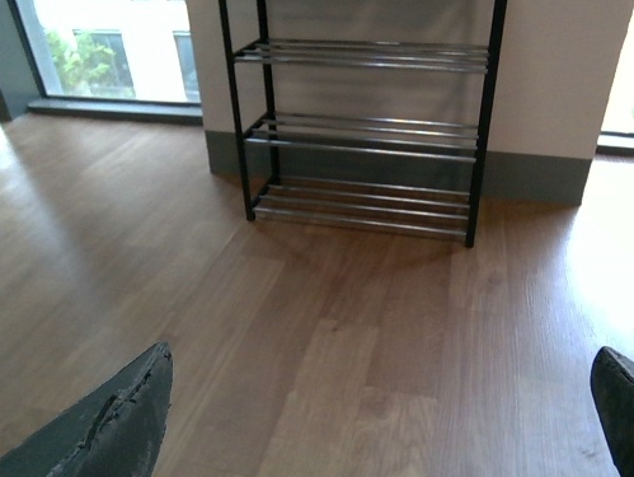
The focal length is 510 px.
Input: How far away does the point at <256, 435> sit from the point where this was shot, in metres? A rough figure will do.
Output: Looks like 0.71 metres.
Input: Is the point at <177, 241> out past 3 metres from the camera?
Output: no
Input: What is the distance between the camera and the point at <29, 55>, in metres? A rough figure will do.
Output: That's 1.77 metres.
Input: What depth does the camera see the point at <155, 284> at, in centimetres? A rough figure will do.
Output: Roughly 102 centimetres from the viewpoint.
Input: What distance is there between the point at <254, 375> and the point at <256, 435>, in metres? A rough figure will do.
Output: The distance is about 0.11 metres.
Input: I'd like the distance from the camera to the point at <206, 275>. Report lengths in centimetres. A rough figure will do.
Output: That's 104 centimetres.
